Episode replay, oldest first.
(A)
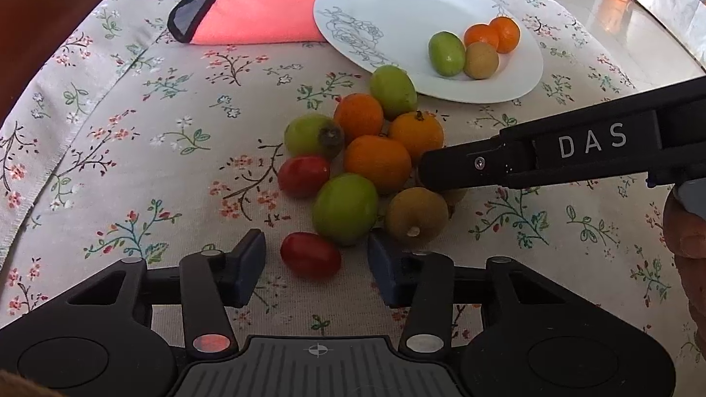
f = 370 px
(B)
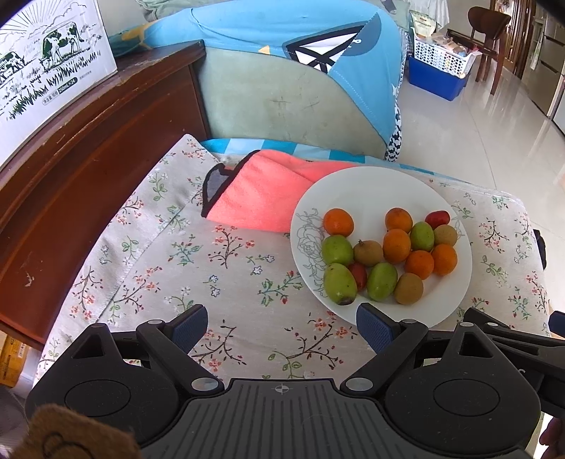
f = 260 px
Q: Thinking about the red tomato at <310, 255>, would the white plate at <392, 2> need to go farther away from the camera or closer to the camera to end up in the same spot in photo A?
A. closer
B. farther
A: A. closer
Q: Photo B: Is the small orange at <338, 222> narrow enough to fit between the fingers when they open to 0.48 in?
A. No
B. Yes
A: A. No
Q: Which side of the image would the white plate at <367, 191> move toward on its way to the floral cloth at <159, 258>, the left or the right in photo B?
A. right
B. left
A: B. left
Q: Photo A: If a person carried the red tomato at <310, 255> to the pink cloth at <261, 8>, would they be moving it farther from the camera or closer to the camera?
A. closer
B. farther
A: B. farther
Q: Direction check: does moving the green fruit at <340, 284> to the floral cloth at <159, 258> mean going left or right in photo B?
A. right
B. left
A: B. left
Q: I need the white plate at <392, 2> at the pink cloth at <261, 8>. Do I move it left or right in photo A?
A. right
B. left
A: B. left
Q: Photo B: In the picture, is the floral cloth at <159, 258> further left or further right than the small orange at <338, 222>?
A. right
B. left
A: B. left
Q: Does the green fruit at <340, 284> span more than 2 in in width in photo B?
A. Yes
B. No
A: B. No
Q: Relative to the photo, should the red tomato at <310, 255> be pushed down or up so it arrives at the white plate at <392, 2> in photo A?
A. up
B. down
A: A. up
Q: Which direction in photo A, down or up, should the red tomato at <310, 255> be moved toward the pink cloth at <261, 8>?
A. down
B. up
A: B. up
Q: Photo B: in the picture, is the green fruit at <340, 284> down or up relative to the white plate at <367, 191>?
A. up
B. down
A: B. down
